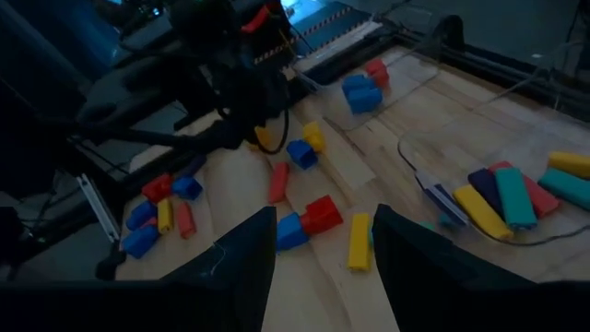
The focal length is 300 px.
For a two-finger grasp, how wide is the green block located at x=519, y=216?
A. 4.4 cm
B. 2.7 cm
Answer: B
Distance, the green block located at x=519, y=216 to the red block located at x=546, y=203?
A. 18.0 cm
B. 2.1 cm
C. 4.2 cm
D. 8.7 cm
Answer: C
